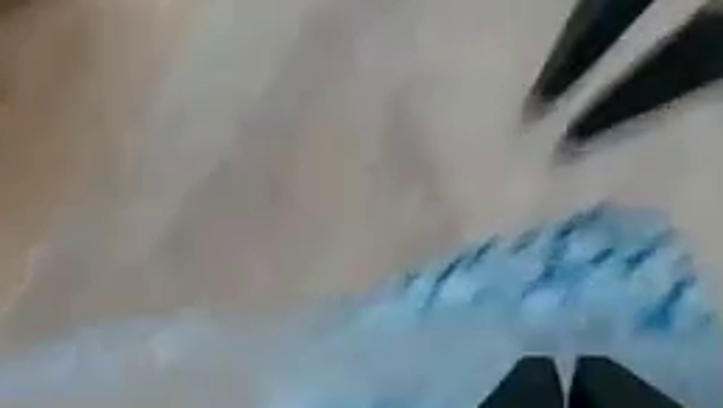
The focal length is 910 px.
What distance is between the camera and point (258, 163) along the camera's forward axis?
36.9 cm

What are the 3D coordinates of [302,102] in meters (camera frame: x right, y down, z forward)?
(-0.024, -0.044, 0.404)

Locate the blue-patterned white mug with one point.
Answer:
[548,272]

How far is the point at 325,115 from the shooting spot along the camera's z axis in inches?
15.68

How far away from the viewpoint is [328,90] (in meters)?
0.413

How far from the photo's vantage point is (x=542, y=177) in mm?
394

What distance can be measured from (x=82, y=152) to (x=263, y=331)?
4.17 inches

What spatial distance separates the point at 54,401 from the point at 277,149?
14.1cm

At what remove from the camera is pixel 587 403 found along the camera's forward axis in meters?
0.091

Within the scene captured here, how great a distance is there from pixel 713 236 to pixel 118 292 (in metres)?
0.247

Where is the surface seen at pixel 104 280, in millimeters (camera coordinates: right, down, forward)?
(-83, 26, 312)

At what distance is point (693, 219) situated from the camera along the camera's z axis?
1.289 ft

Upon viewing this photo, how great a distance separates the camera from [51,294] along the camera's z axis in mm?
304

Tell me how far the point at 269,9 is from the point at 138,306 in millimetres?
196

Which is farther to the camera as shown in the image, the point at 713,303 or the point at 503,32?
the point at 503,32

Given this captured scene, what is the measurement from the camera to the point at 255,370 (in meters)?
0.295
